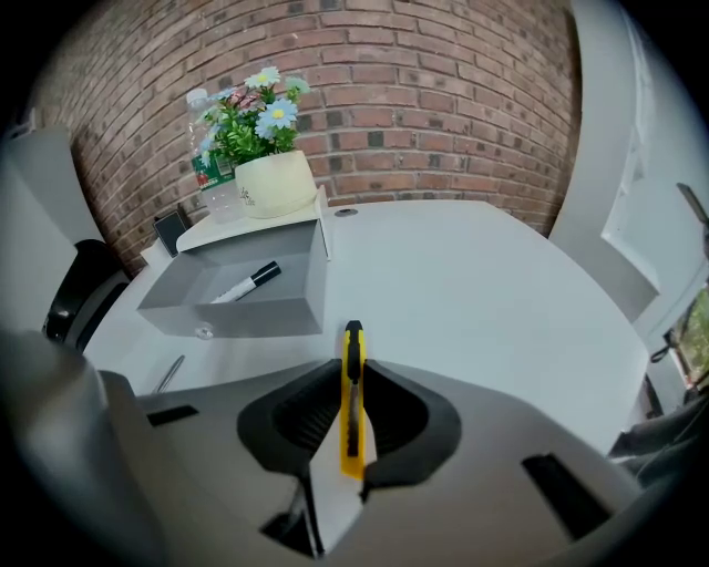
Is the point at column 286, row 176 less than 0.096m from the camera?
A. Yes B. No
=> B
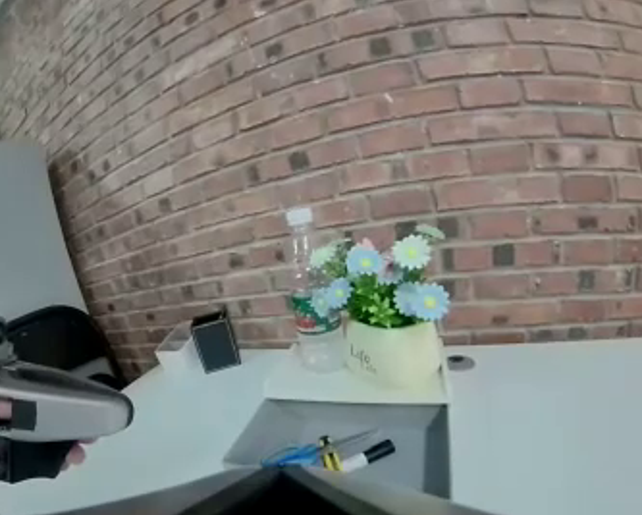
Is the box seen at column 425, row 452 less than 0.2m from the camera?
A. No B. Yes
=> A
